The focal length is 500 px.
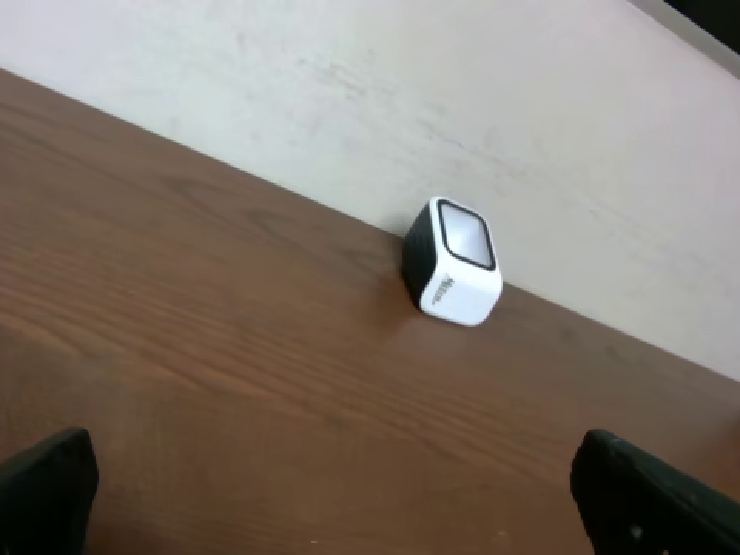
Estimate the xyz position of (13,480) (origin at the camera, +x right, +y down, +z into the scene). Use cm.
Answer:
(-5.2, 3.0, 6.8)

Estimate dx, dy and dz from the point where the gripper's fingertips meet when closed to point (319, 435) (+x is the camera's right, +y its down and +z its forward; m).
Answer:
(-0.025, 0.070, 0.234)

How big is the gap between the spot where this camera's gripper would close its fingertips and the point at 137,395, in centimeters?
22.7

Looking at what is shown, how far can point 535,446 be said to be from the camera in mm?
445

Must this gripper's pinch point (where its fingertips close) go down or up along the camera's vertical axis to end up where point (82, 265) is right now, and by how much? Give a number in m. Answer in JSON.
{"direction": "up", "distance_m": 0.042}

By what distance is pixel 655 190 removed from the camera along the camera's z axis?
2.257 feet

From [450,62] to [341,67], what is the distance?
4.79 inches

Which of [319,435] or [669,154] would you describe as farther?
[669,154]

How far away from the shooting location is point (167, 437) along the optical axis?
27.0cm

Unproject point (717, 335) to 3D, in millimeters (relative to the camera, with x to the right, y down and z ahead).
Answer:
(565, 95, 854)

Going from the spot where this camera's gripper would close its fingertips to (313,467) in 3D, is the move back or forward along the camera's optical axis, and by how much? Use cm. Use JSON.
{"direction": "forward", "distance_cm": 21.1}

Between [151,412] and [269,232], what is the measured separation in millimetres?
264

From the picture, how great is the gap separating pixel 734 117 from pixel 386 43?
1.462 ft

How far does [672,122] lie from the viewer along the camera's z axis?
0.638 meters

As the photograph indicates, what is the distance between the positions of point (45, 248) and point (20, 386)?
0.400ft

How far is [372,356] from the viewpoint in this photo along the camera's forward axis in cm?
42.9

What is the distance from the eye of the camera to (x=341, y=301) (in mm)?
473

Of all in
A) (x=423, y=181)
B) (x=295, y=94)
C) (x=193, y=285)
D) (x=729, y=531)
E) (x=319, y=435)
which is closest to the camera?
(x=729, y=531)

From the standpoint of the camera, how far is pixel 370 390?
1.286 ft

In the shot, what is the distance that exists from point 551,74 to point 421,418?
0.424 metres

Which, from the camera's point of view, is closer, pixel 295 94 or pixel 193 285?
pixel 193 285

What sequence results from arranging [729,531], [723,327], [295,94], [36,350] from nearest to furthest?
[729,531] → [36,350] → [295,94] → [723,327]

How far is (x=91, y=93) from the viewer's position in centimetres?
52.5

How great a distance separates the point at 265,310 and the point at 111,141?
0.855 feet

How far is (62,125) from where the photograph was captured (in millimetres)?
469

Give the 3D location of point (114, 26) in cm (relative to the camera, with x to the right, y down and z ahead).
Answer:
(-26.3, -25.8, 49.5)
